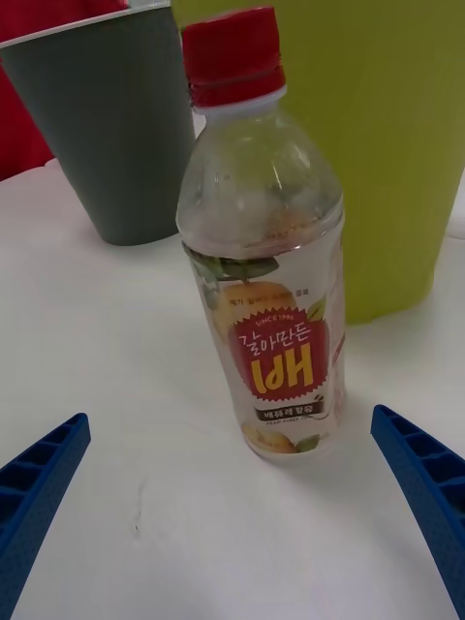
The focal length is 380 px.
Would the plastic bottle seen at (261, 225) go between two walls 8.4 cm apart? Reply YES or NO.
YES

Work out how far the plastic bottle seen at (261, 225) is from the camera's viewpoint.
129 mm

